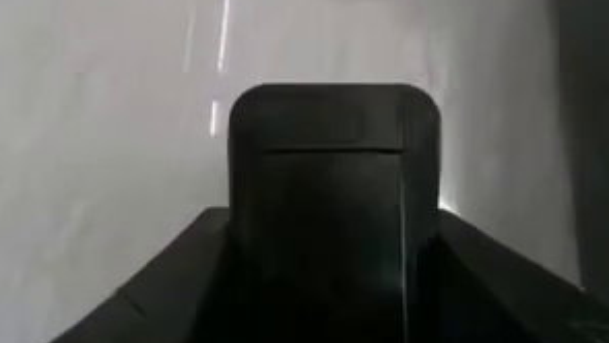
Say the depth of the spot at 453,234. Give it in inches. No need to be exact. Digits only.
Answer:
4
Give me the range from the camera to the spot at 513,182. Give it in inches. No need to be exact. Digits only.
Answer:
7
Measure how much further back the spot at 98,158 is relative to the spot at 279,120. Give it in inches. No need to be exact. Digits only.
Answer:
3
Figure out whether the spot at 364,153 or the spot at 54,32 is nearer the camera.
Answer:
spot at 364,153
How much distance separates the camera from the spot at 5,48, in inches? No need to be exact. Digits only.
Answer:
7
